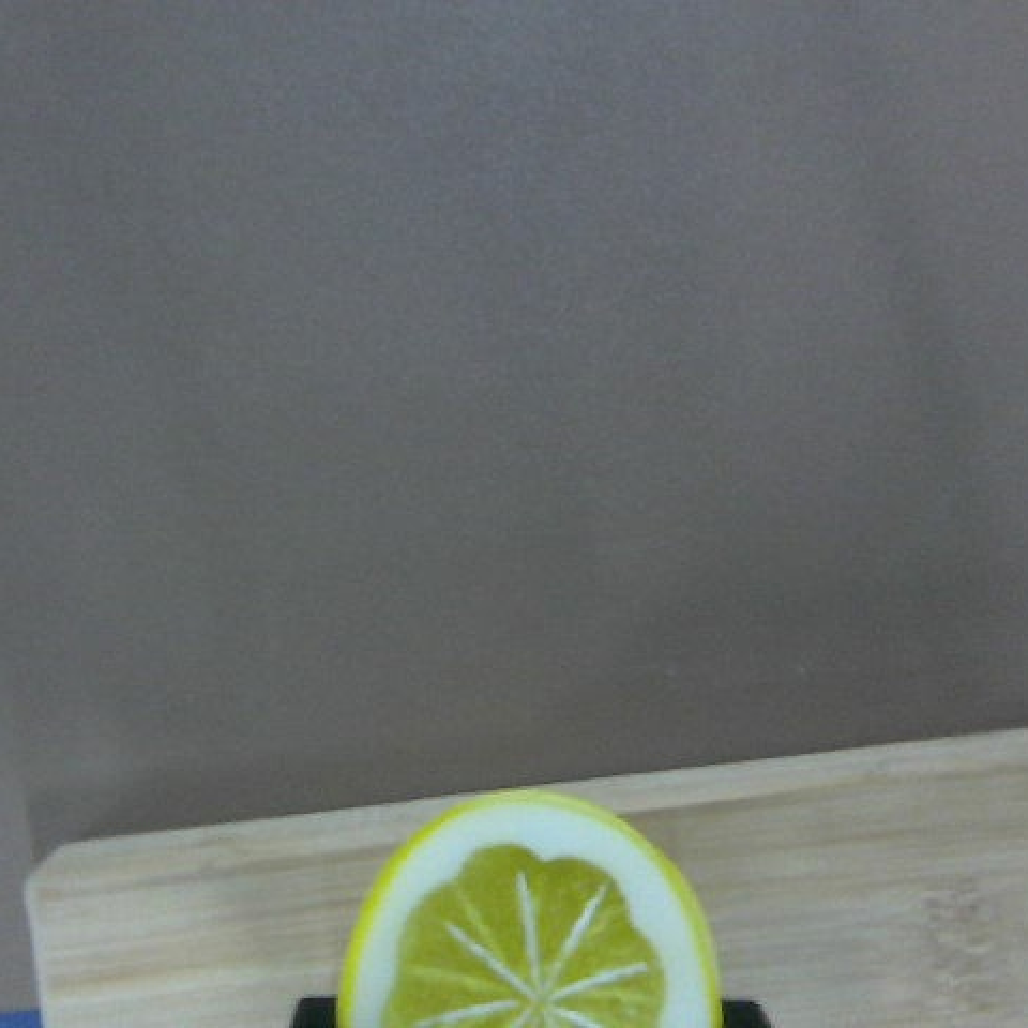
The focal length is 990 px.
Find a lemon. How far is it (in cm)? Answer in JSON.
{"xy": [523, 911], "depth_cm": 12.5}
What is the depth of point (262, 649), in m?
0.18
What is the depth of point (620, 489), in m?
0.18
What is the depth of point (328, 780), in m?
0.18
